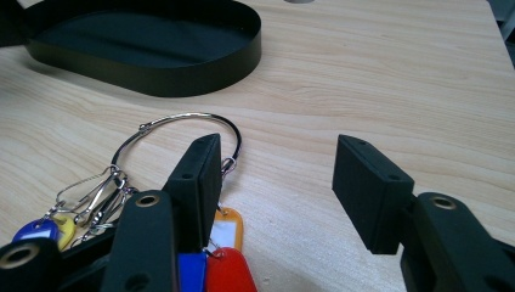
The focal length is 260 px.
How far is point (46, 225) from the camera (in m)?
0.14
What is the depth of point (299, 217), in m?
0.15
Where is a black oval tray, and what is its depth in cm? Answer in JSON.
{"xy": [182, 76], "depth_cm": 21.5}
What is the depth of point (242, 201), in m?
0.16
